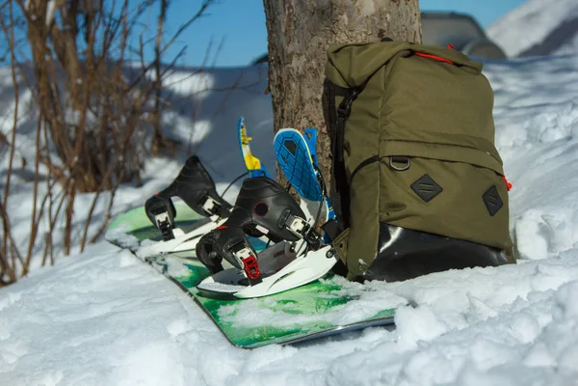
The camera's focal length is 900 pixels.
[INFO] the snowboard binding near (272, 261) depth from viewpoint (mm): 2024
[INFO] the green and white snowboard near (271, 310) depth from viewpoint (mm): 1797
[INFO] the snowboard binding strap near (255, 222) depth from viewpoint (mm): 1911
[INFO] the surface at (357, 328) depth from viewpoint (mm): 1675
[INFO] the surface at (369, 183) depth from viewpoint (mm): 1867
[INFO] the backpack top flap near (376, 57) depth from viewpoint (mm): 1880
